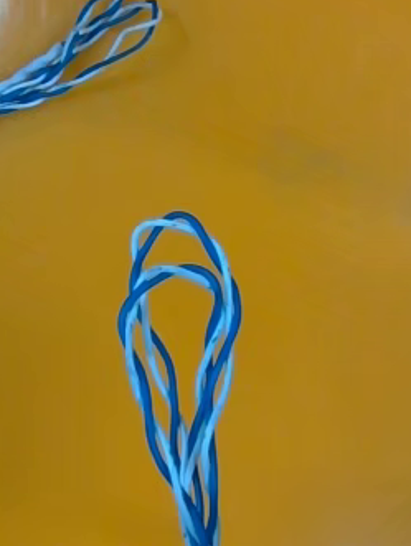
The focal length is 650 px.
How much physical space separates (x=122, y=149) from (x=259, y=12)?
50mm

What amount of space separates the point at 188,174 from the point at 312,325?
0.06m

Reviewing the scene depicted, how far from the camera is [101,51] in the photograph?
0.568ft

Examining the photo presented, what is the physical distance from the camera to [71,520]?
20.6cm

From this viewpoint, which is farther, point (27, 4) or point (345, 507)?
point (345, 507)

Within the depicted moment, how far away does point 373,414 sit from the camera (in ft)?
0.64

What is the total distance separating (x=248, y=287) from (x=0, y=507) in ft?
0.35

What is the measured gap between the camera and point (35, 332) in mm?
192

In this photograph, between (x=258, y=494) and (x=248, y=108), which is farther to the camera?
(x=258, y=494)

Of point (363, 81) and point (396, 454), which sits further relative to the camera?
point (396, 454)

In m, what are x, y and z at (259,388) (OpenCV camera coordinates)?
(0.016, 0.035, 0.195)

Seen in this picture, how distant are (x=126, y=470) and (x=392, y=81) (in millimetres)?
138

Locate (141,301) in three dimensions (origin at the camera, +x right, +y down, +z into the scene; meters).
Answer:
(-0.018, 0.008, 0.188)

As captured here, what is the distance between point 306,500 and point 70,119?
0.442 ft

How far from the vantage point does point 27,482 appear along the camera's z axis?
203 millimetres

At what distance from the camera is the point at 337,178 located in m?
0.18

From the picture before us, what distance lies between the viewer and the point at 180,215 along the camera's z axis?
182 millimetres

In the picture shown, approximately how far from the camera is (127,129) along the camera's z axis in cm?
17.9

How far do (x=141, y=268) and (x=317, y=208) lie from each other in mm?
52

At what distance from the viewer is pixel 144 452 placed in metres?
0.20

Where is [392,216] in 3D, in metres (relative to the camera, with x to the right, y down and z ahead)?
(0.052, -0.015, 0.183)
